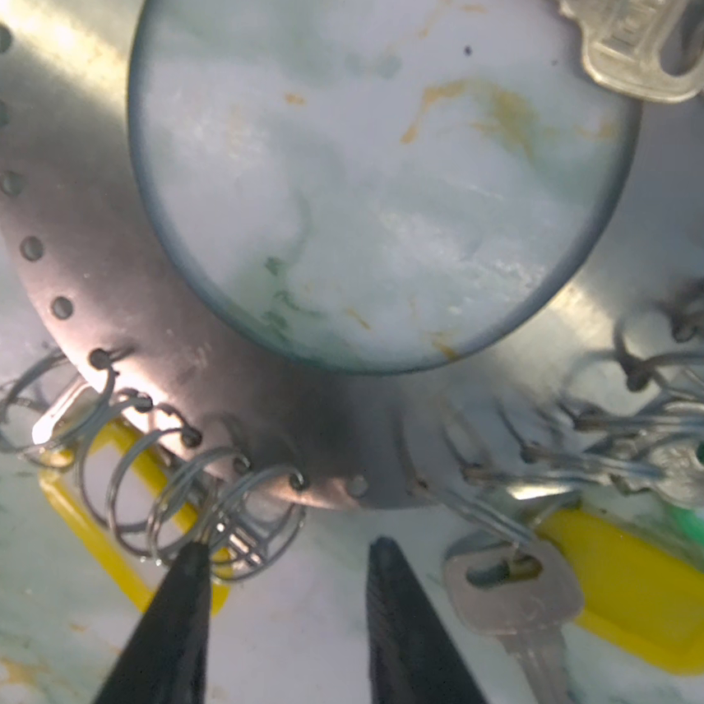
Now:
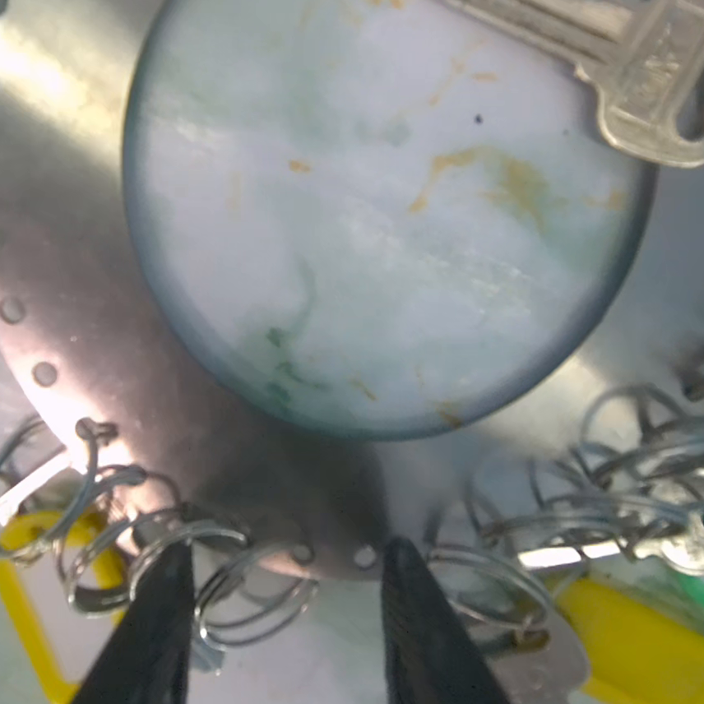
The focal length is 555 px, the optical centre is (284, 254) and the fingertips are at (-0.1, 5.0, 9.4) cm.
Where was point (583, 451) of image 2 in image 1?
[573, 387]
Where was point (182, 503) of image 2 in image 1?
[187, 426]
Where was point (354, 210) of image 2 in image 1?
[348, 141]
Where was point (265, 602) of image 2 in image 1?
[266, 526]
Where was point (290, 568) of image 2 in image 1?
[287, 493]
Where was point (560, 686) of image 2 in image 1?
[553, 617]
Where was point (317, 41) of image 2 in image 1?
out of view
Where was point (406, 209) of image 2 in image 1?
[398, 140]
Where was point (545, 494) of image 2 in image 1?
[536, 429]
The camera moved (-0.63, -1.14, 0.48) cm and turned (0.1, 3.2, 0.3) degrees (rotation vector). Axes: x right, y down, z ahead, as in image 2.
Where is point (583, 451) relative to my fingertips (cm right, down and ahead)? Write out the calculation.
Match in image 1: (573, 387)
Lens distortion: small
Corrected for the turn = (573, 387) rotated by (-0.1, -3.2, -0.3) degrees = (535, 383)
Parallax in y = 383 - 451 = -68 px
Pixels from centre = 383 - 254 = 129 px
Depth = (focal length · move down - pixels from centre · move ahead) / parallax = (555 · (-1.14) - 129 · 0.48) / (-68) = (-632.7 - 61.92) / (-68) = -694.62 / (-68) = 10.2 cm
Right of the camera ≈ 5.5 cm
Down from the camera ≈ 3.4 cm
From the fingertips = (right, down, depth) - fingertips = (5.5, 3.4, 10.2) - (-0.1, 5.0, 9.4) = (5.6, -1.6, 0.8) cm
If I closed now, would that point be between the fingertips? no
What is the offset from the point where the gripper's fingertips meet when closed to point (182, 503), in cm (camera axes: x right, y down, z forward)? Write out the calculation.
Match in image 1: (187, 426)
Lens distortion: small
Corrected for the turn = (187, 426) rotated by (-0.1, -3.2, -0.3) degrees = (156, 430)
Parallax in y = 430 - 503 = -73 px
Pixels from centre = 430 - 254 = 176 px
Depth = (focal length · move down - pixels from centre · move ahead) / parallax = (555 · (-1.14) - 176 · 0.48) / (-73) = (-632.7 - 84.48) / (-73) = -717.18 / (-73) = 9.8 cm
Right of the camera ≈ -1.8 cm
Down from the camera ≈ 4.2 cm
From the fingertips = (right, down, depth) - fingertips = (-1.8, 4.2, 9.8) - (-0.1, 5.0, 9.4) = (-1.7, -0.8, 0.4) cm
If I closed now, would that point be between the fingertips? maybe
